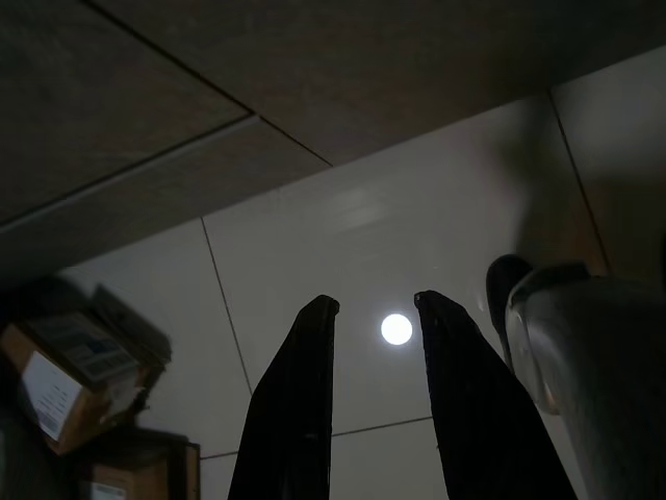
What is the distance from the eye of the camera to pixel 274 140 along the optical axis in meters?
0.42

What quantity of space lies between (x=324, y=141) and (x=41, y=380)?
553mm

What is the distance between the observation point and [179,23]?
215 millimetres

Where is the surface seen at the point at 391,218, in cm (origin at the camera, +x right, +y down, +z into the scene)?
(8.4, -5.0, 66.0)

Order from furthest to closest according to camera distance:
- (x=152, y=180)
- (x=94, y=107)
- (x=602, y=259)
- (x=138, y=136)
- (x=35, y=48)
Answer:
1. (x=602, y=259)
2. (x=152, y=180)
3. (x=138, y=136)
4. (x=94, y=107)
5. (x=35, y=48)

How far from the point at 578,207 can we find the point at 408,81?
368 mm

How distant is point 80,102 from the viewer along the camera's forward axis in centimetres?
25.6

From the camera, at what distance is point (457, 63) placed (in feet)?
1.21

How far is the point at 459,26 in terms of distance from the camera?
0.998 feet

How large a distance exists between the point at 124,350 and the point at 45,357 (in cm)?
12.1

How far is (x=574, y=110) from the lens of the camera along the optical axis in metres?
0.59

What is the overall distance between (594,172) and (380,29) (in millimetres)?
459

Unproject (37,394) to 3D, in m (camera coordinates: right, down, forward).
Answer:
(-0.448, 0.215, 0.625)

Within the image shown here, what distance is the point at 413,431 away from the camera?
2.172ft

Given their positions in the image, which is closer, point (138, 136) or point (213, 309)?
point (138, 136)

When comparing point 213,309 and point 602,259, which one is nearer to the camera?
point 602,259

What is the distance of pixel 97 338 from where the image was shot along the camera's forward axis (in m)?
0.71

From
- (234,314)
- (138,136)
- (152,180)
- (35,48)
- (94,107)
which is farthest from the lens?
(234,314)

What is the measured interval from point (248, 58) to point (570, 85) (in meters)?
0.51

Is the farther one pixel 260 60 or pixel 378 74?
pixel 378 74

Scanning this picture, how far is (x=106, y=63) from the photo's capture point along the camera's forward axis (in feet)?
0.75

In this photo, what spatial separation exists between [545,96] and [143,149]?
1.759ft

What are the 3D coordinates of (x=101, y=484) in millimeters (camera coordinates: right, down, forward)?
(-388, 384, 686)
